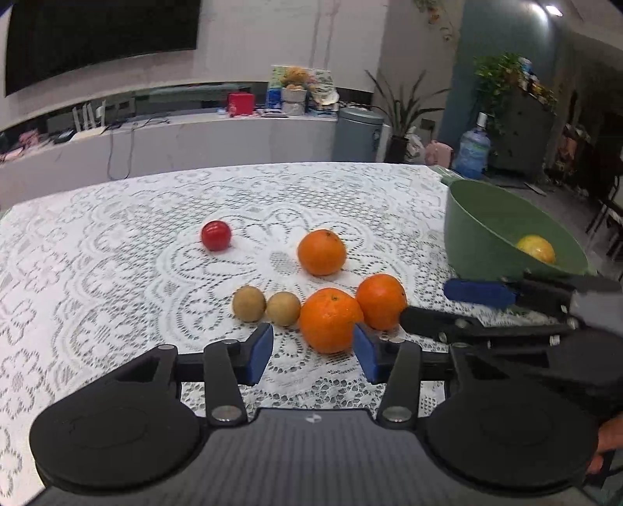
distance camera the red fruit at <215, 234>
Use mm. No need to be exact. Digits only.
272

If I'm looking through this camera, how far away is the yellow fruit at <536, 249>? Use mm. No need to be exact. Digits only.
266

which one closer to camera, pixel <356, 16> or pixel <215, 381>?
pixel <215, 381>

farther from camera: pixel <242, 160> or pixel <478, 239>?
pixel <242, 160>

Relative to the camera, is pixel <395, 84> nearer than pixel <442, 231>?
no

Compute the norm of the vector from the yellow fruit at <536, 249> to the red fruit at <215, 234>. Use mm. No need to be exact. Digits only.
357

Please tell me the depth of pixel <347, 102> as seen from the camera. Use mm. No need to be exact. Digits only.
1757

Determine the distance from pixel <242, 160> to pixel <395, 84>. Use mm. No need to be exact. Digits only.
1272

